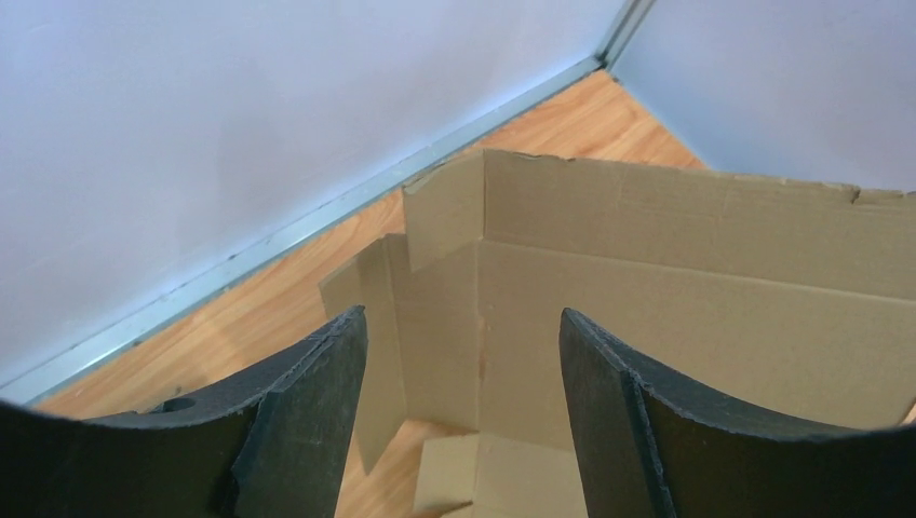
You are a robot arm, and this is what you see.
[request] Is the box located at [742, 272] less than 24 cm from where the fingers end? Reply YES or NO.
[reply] YES
